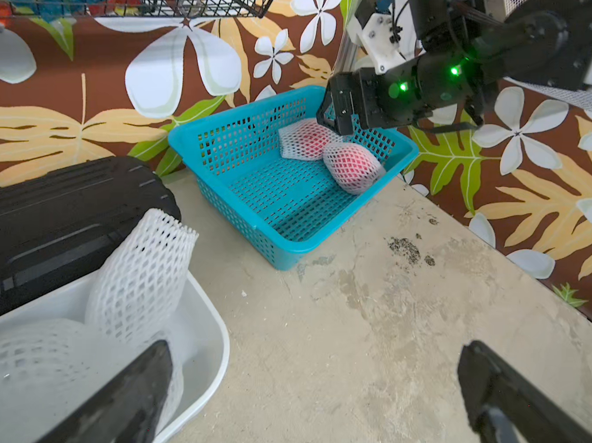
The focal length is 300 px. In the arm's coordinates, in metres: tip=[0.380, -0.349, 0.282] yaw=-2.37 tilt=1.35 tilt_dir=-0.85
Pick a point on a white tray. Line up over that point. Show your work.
White tray: at (198, 318)
Where the gripper would land: below the picture
Gap right in the picture ≈ -0.079 m
Gap up in the picture ≈ 0.120 m
Picture right, in the arm's axes = (cos(yaw), sin(yaw)) = (cos(-2.37), sin(-2.37)) = (-0.717, -0.697)
Picture up, in the arm's axes = (-sin(yaw), cos(yaw)) = (0.697, -0.717)
Move = gap right × picture right + gap up × picture up = -0.079 × (-0.717, -0.697) + 0.120 × (0.697, -0.717) = (0.140, -0.031) m
Target = tip + move = (0.380, -0.349) + (0.140, -0.031) = (0.520, -0.380) m
Distance to move = √(0.140² + (-0.031)²) = 0.143 m
Already lined up (within 0.02 m)? 0.143 ≥ 0.02, so no
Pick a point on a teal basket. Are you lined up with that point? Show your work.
Teal basket: at (280, 199)
Where the gripper would land: below the picture
Gap right in the picture ≈ -0.010 m
Gap up in the picture ≈ 0.347 m
Picture right, in the arm's axes = (cos(yaw), sin(yaw)) = (cos(-2.37), sin(-2.37)) = (-0.717, -0.697)
Picture up, in the arm's axes = (-sin(yaw), cos(yaw)) = (0.697, -0.717)
Move = gap right × picture right + gap up × picture up = -0.010 × (-0.717, -0.697) + 0.347 × (0.697, -0.717) = (0.249, -0.242) m
Target = tip + move = (0.380, -0.349) + (0.249, -0.242) = (0.629, -0.591) m
Distance to move = √(0.249² + (-0.242)²) = 0.347 m
Lined up (within 0.02 m)? 0.347 ≥ 0.02, so no
